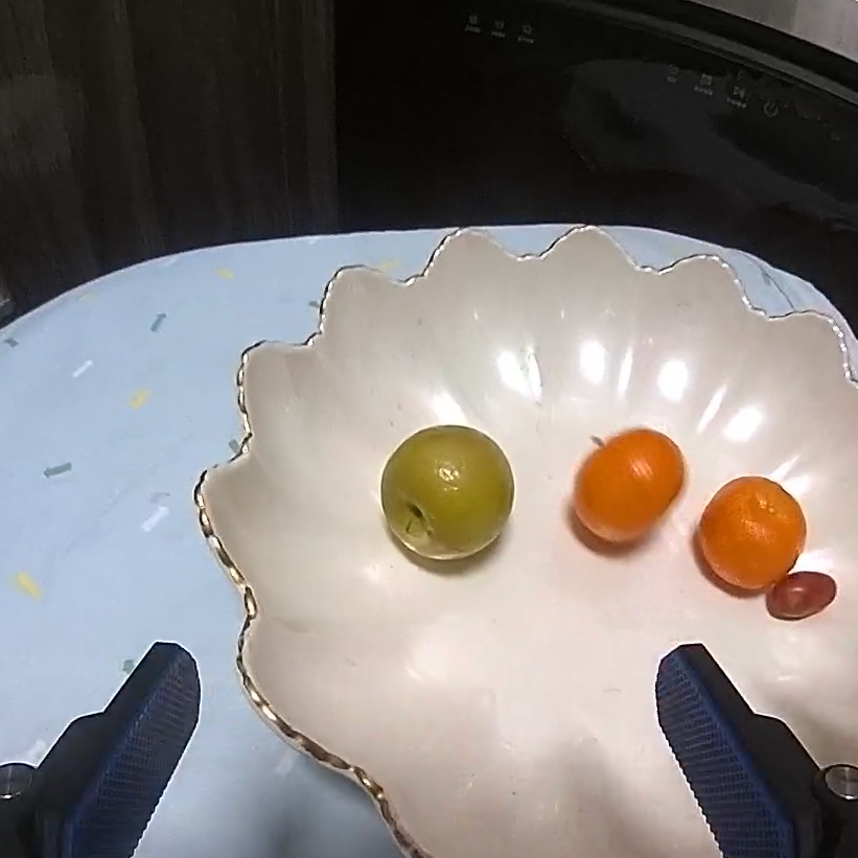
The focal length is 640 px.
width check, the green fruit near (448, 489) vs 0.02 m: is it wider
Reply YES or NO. YES
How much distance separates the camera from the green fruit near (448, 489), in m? 0.213 m
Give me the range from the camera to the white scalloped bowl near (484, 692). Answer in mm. 208 mm
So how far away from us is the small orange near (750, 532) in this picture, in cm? 21.5 cm
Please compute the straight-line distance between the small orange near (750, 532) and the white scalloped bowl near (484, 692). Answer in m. 0.114 m
